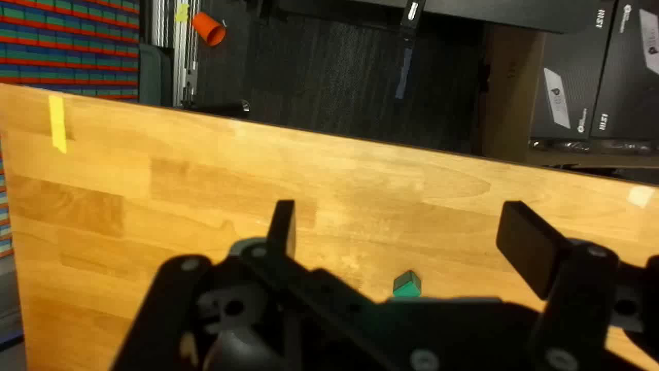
Question: how far is it the yellow tape strip seen at x=58, y=124 to point x=434, y=96
Report lengths in cm.
Answer: ~105.6 cm.

Question: How far into the scene is the green block seen at x=408, y=284, counting from the camera? Report lengths in cm.
Answer: ~52.8 cm.

Question: What is the distance between the camera and the yellow tape strip seen at x=58, y=124? Report lengths in cm.
Answer: ~61.1 cm.

Question: How far is point x=434, y=96 from me, looking through this camera? Report lengths in cm.
Answer: ~128.1 cm.

Question: Tell me how far into the scene point x=507, y=188 sits, measured from the camera. Report lengths in cm.
Answer: ~49.1 cm.

Question: what is distance between point x=421, y=98 and the green block seen at x=408, y=284
Report lengths in cm.
Answer: ~90.2 cm.

